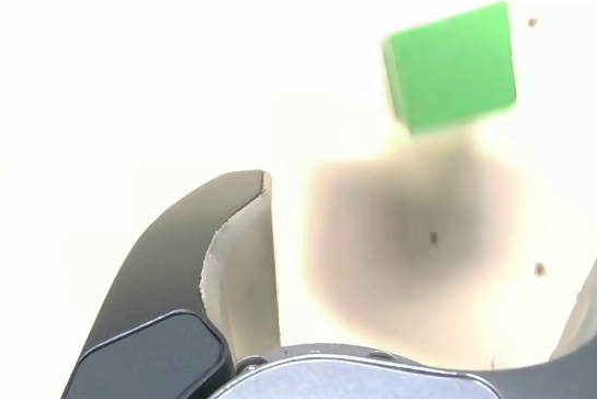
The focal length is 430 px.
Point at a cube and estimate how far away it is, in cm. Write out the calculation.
Location: (451, 69)
Edge pixels: (440, 20), (467, 120)
Size in the image = √((467 - 440)² + (120 - 20)²) = 104 px
Real size ≈ 3.8 cm
Distance from the camera = focal length · real size / size in the image = 430 · 3.8 / 104 = 15.7 cm
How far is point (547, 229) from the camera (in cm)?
21.5
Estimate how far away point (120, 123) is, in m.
0.23
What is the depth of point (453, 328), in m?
0.24
